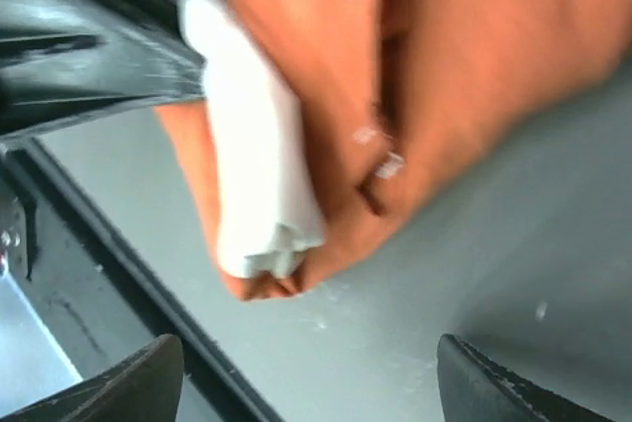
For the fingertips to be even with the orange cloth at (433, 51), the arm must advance 2.7 cm.
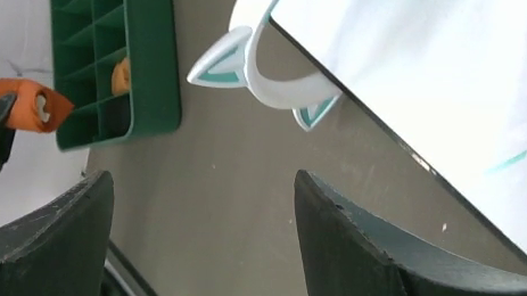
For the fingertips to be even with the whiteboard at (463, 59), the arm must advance 13.5 cm.
